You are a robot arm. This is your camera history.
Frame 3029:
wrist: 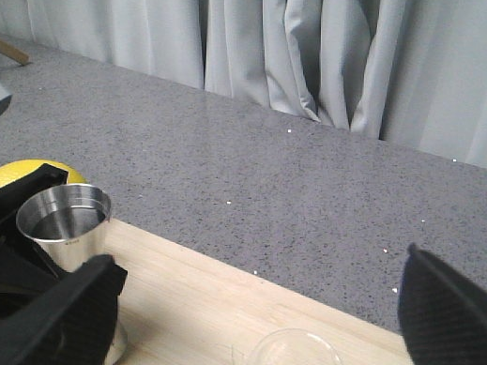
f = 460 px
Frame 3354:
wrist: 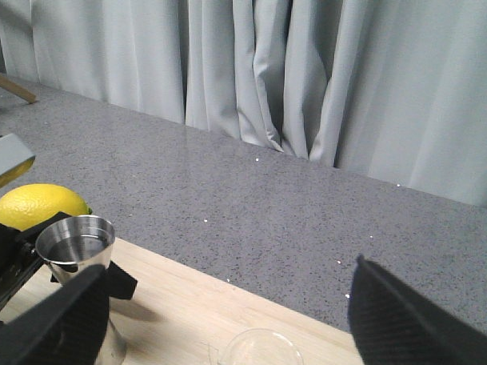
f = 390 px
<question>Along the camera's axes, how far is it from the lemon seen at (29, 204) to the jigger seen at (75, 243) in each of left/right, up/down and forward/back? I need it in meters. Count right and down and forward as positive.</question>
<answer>(0.086, 0.021, -0.105)</answer>
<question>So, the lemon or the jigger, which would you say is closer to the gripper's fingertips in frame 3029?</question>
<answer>jigger</answer>
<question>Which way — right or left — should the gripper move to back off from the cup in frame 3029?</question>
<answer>left</answer>
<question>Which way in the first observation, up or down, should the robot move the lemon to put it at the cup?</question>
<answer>down</answer>
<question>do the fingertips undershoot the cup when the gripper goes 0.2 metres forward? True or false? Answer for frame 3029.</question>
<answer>False.</answer>
